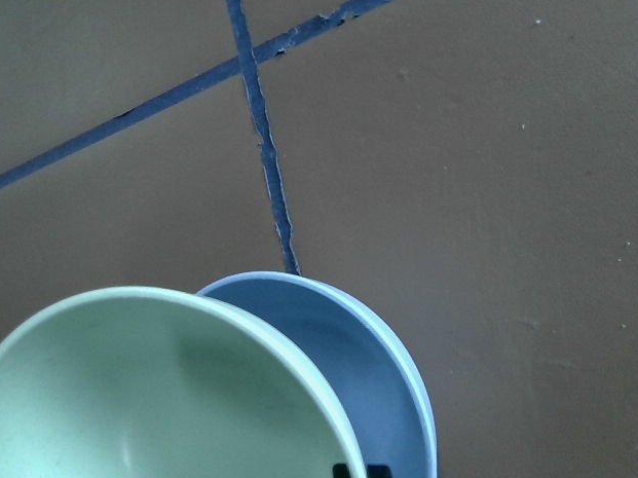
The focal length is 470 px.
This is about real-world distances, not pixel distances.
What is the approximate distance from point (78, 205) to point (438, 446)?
0.270 metres

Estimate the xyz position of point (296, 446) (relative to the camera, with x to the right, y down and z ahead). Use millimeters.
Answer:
(-9, 83, 191)

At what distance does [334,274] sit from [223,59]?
138mm

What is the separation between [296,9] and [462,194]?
0.131 metres

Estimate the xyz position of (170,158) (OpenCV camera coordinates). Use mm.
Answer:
(-90, -49, 289)

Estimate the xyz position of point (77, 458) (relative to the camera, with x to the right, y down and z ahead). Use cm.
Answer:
(-10.1, 9.2, 19.8)

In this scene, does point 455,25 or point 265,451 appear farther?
point 455,25

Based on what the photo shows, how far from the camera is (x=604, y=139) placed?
19.1cm

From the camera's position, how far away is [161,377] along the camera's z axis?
19.9 cm

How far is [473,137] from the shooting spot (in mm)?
213

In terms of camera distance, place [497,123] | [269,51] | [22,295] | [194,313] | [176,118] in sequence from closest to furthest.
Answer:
[194,313]
[497,123]
[269,51]
[176,118]
[22,295]

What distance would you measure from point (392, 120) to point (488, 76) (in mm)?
46

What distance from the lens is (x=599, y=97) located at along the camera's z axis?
19.1cm

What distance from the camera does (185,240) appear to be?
285 millimetres

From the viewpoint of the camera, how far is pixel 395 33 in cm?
22.7

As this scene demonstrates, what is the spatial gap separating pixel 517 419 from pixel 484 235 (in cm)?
8.2

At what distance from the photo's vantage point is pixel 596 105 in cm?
19.2

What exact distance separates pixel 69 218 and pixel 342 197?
20.4 centimetres

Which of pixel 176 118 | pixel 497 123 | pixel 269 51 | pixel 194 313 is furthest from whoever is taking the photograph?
pixel 176 118

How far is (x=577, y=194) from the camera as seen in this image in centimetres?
19.6

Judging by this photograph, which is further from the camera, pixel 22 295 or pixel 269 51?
pixel 22 295

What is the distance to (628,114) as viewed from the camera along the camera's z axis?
18.7 centimetres

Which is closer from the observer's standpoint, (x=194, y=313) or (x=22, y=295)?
(x=194, y=313)
